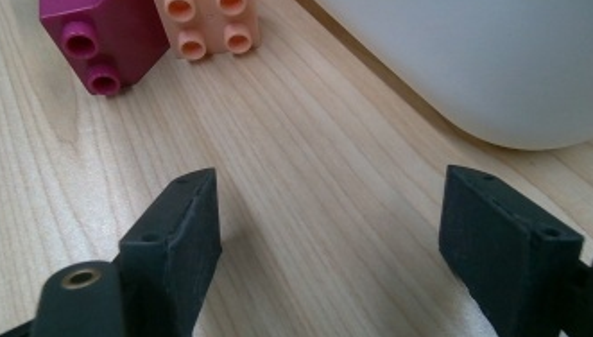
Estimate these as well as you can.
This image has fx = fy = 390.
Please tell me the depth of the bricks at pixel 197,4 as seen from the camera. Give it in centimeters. 12.4
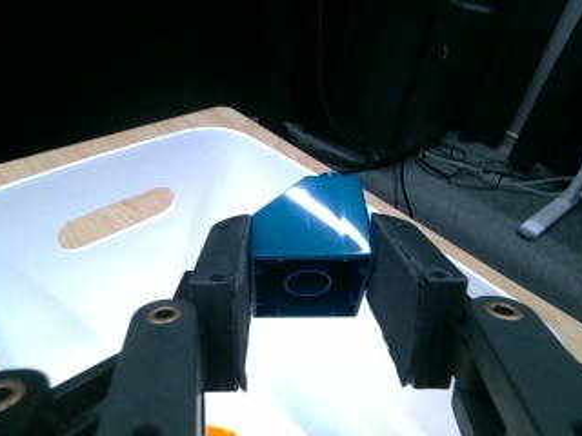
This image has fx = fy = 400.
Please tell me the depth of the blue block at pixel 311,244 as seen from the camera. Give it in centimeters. 9.6
